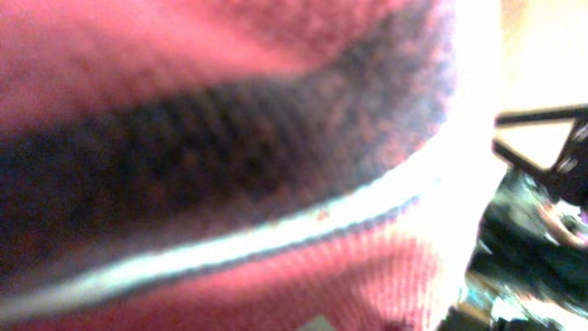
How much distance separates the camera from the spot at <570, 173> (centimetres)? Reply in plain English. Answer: Its depth is about 19.0cm.
